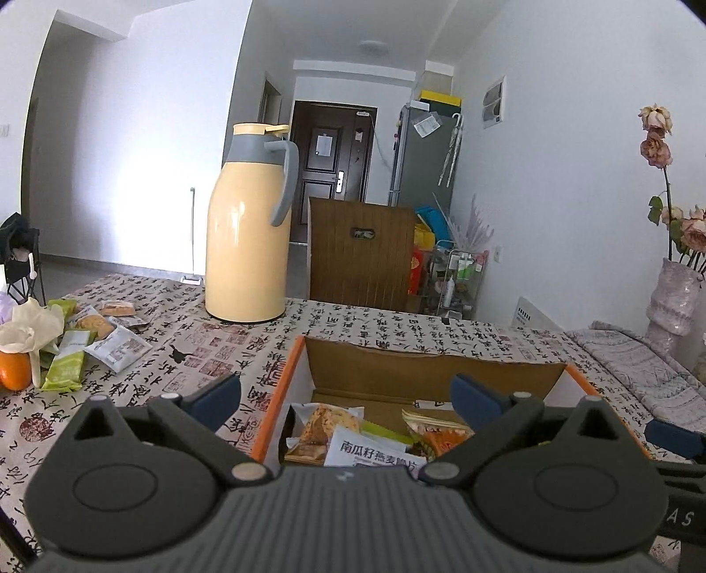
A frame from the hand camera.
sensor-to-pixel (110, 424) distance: 6.6 centimeters
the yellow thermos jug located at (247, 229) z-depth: 46.2 centimeters
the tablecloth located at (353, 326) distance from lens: 55.3 centimeters
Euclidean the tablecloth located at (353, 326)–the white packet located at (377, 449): 36.2 centimeters
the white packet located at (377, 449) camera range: 19.4 centimeters
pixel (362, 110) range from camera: 425.9 centimeters
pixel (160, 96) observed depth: 217.3 centimeters
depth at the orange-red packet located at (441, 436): 27.6 centimeters
